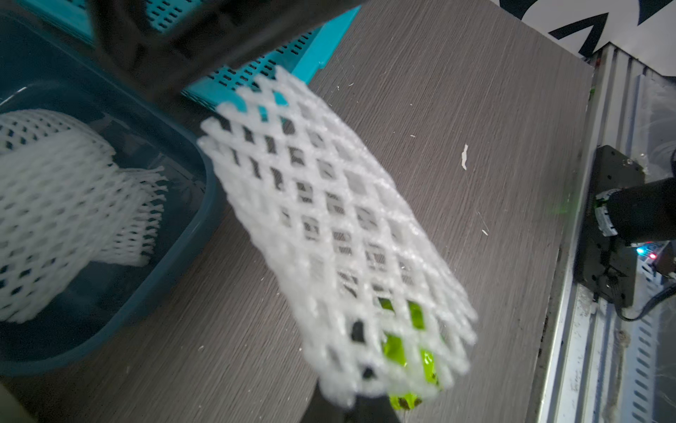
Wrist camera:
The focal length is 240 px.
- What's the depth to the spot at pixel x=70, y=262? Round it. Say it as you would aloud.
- sixteen centimetres
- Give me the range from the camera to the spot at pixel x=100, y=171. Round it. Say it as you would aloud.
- sixteen centimetres
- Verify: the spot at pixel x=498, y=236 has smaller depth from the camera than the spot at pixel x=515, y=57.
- yes
